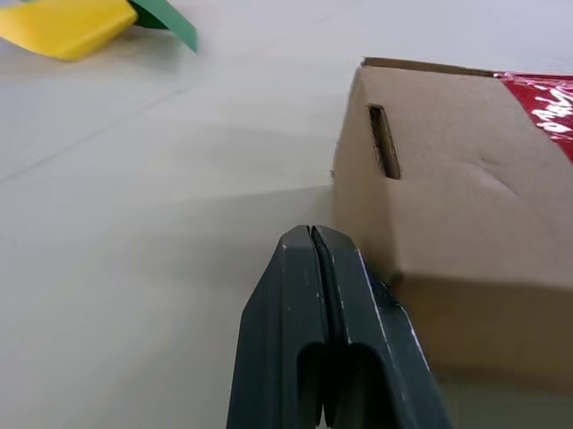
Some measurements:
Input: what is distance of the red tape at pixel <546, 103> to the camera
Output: The red tape at pixel <546, 103> sits about 11.8 centimetres away.
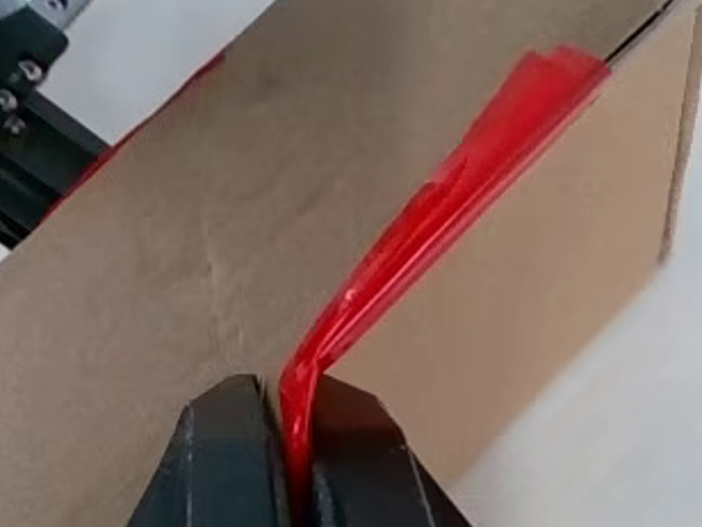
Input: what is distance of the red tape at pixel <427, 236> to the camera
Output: The red tape at pixel <427, 236> sits about 8.0 centimetres away.
